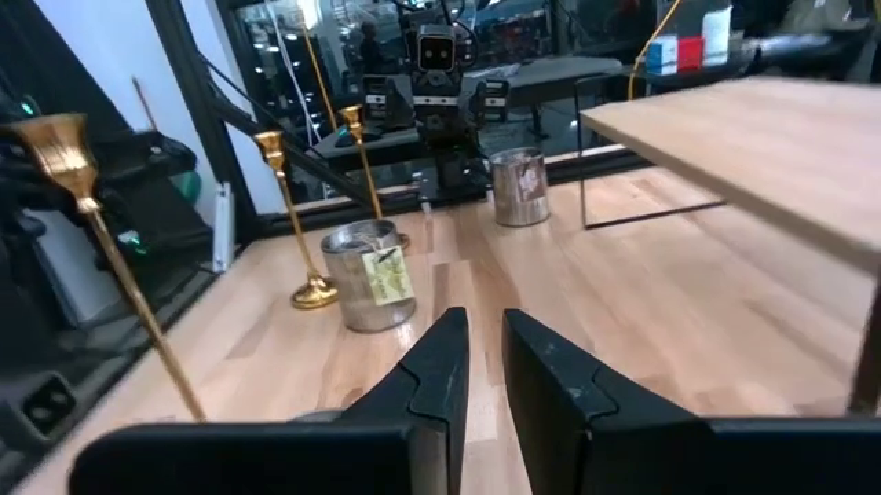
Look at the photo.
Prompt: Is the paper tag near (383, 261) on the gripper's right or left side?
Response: Left for the paper tag near (383, 261).

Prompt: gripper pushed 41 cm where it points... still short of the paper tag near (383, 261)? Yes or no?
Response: No.

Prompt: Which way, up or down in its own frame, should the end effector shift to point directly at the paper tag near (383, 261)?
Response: It's down in the gripper's frame.

